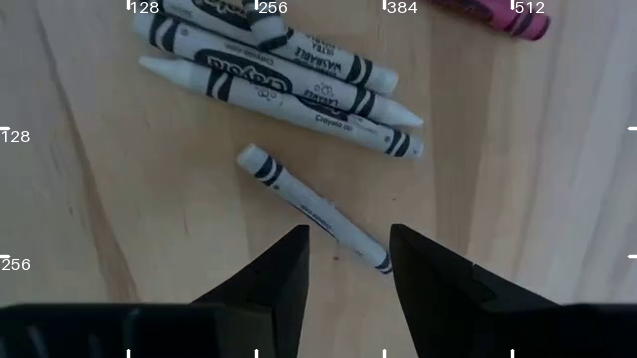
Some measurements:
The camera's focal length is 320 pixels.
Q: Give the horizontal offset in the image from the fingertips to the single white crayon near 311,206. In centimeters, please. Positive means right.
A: -1.4
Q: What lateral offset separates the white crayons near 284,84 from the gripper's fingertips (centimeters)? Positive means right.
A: -2.2
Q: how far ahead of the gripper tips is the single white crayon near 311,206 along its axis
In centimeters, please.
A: 0.9
